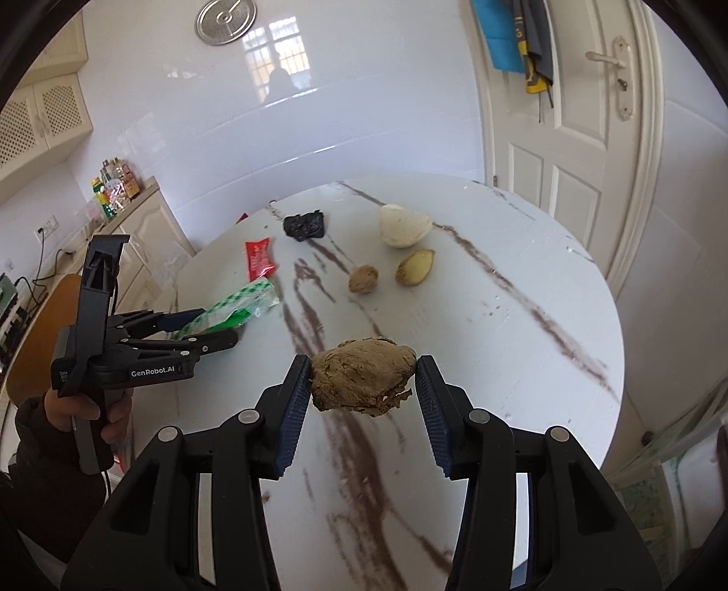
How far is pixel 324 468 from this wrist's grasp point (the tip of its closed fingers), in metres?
0.077

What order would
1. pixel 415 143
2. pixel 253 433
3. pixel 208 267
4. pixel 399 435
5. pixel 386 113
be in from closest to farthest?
pixel 253 433
pixel 399 435
pixel 208 267
pixel 386 113
pixel 415 143

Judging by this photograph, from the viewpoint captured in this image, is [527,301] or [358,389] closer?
[358,389]

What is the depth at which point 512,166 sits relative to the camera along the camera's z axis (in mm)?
1086

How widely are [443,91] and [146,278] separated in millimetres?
1621

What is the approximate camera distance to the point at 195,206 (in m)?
1.254

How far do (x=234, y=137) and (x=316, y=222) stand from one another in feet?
3.704

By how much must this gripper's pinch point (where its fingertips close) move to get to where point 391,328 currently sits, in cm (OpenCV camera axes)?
(2.2, -0.9, 8.6)

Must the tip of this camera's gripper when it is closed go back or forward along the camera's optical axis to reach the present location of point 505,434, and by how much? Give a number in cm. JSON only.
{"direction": "back", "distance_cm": 6.5}

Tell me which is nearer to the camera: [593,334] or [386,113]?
[593,334]

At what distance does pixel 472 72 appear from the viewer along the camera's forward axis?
38.86 inches

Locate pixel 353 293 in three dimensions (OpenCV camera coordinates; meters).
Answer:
(-0.007, 0.001, 0.253)

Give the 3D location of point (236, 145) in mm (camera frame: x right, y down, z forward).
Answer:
(-591, -703, 1109)

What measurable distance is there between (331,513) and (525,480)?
0.368 feet

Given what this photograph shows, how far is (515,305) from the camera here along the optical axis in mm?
198

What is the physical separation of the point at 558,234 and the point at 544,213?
0.149ft

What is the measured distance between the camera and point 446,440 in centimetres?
6.9

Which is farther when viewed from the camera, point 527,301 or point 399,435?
point 527,301

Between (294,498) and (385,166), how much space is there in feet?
4.648

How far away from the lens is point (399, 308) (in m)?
0.228

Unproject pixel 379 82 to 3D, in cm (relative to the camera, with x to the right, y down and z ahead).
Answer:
(8.5, -96.1, 101.8)

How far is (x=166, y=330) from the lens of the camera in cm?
23.5

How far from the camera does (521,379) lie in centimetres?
15.5

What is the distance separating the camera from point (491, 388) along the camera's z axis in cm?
15.8

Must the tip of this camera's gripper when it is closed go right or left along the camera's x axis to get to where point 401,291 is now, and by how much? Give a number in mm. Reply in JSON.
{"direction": "right", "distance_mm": 33}

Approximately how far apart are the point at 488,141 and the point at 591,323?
1.398 m

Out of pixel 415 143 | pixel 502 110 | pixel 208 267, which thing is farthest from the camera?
pixel 415 143
